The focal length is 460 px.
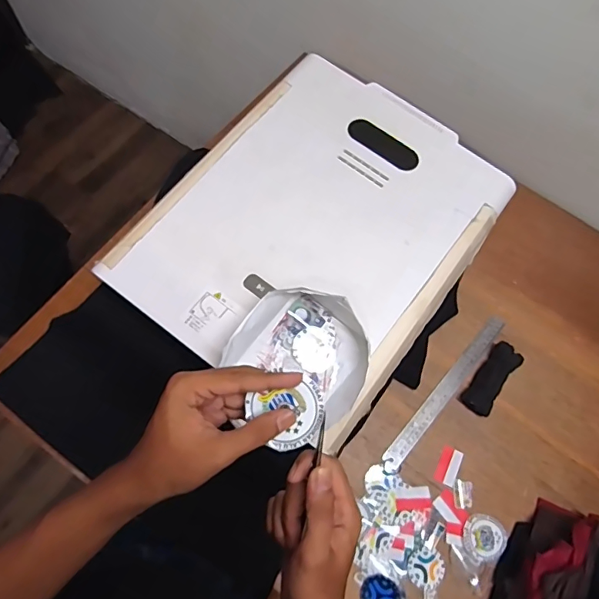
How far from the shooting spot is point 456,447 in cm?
73.8

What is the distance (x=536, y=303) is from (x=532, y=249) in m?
0.11

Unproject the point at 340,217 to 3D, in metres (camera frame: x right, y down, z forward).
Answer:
(0.060, -0.120, 0.670)

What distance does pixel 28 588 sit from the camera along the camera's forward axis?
0.34m

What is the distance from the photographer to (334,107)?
2.403 ft

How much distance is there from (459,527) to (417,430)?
15.1 centimetres

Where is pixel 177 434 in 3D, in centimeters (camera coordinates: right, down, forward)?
(-9.1, 10.1, 34.3)

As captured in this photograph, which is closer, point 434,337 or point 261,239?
point 261,239

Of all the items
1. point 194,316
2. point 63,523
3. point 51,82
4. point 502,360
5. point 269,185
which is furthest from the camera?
point 51,82

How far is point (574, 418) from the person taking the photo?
766mm

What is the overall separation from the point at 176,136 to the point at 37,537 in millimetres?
1835

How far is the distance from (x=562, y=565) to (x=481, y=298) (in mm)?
422

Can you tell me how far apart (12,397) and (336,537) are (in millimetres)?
559

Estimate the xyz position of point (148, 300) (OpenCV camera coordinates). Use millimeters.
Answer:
(-201, 2, 611)

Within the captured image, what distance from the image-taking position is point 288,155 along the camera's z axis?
0.69 metres

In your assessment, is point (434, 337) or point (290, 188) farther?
point (434, 337)

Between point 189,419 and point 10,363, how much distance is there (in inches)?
20.53

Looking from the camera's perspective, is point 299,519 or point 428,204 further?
point 428,204

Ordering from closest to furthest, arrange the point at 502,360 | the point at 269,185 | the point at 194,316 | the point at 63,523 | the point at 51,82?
the point at 63,523 → the point at 194,316 → the point at 269,185 → the point at 502,360 → the point at 51,82

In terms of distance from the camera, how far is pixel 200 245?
0.64m

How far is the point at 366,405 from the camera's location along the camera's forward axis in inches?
23.55

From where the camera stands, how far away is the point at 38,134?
6.034 feet

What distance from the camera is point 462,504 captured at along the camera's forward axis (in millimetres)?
708
